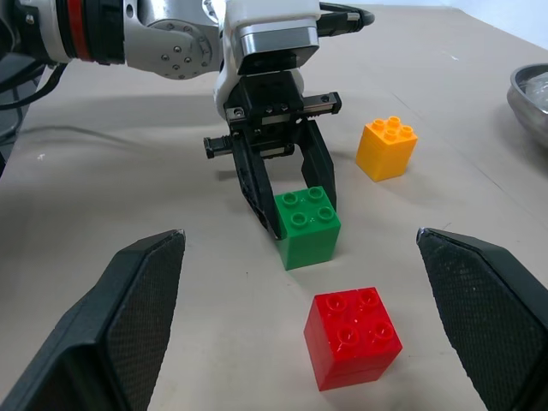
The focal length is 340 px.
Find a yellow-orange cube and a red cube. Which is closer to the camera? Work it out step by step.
Yellow-orange cube: at (388, 147), depth ≈ 24.8 cm
Red cube: at (353, 336), depth ≈ 13.6 cm
Depths: 13.6 < 24.8
Closer: red cube
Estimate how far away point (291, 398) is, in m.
0.153
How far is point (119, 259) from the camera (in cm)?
7.1
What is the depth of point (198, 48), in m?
0.238
